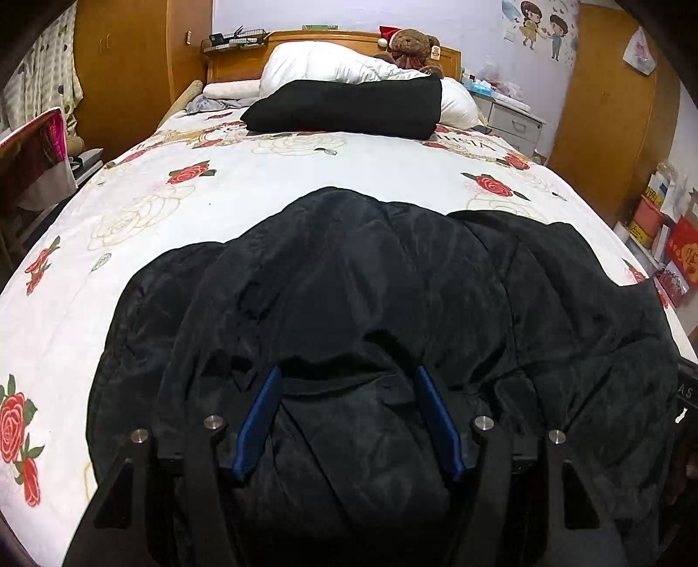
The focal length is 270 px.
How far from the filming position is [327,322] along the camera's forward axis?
0.109m

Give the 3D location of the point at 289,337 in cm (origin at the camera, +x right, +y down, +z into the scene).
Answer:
(-2.2, 1.5, 10.6)

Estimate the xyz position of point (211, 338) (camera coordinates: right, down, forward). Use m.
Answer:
(-0.054, 0.016, 0.098)

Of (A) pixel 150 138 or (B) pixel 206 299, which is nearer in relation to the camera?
(B) pixel 206 299

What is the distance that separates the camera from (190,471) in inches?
1.88

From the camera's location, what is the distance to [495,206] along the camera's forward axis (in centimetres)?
36.7

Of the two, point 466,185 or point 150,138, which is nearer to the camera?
point 466,185

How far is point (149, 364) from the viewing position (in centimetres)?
9.1

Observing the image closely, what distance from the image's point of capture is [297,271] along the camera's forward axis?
123mm

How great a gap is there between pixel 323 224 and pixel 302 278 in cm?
3.5

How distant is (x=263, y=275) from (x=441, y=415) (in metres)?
0.092

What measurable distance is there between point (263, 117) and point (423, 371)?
27.82 inches

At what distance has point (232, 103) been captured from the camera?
2.893ft

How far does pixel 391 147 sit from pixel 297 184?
295mm

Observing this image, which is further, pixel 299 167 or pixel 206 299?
pixel 299 167

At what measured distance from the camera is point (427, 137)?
2.030 ft

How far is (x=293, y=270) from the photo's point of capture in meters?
0.123
